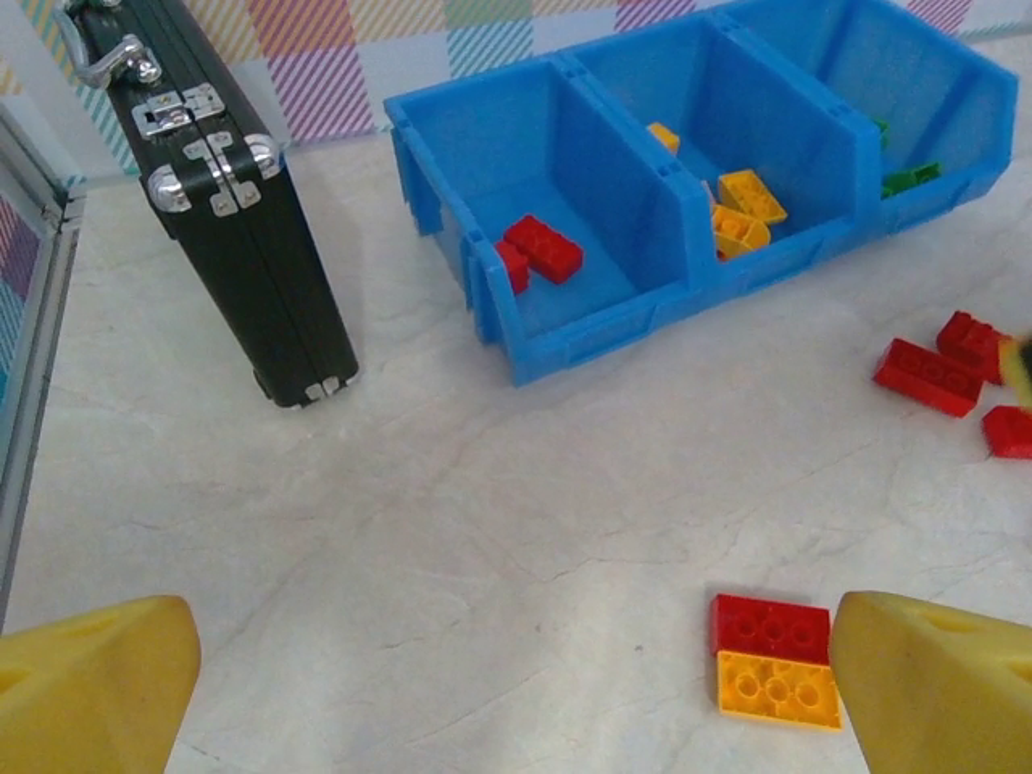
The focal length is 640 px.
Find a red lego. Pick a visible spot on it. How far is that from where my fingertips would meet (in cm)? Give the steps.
Where the fingertips would meet: pixel (512, 628), depth ≈ 9.3 cm
Red lego: pixel (911, 370), depth ≈ 45.2 cm
Forward = object depth − fingertip depth = 45.2 − 9.3 = 35.9 cm
Right of the fingertips ≈ 29.1 cm
Down from the fingertips ≈ -4.9 cm
Total distance = √(forward² + right² + down²) = √(35.9² + 29.1² + (-4.9)²) = 46.5 cm
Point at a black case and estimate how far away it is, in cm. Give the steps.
Pixel: (220, 192)
Edge pixels: (158, 217), (283, 162)
Apparent size = √((283 − 158)² + (217 − 162)²) = 137 px
Real size ≈ 6.5 cm
Depth = focal length × real size ÷ apparent size = 640 × 6.5 ÷ 137 = 30.4 cm
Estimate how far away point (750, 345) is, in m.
0.49
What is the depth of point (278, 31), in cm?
57.8
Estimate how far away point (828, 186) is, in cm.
49.4
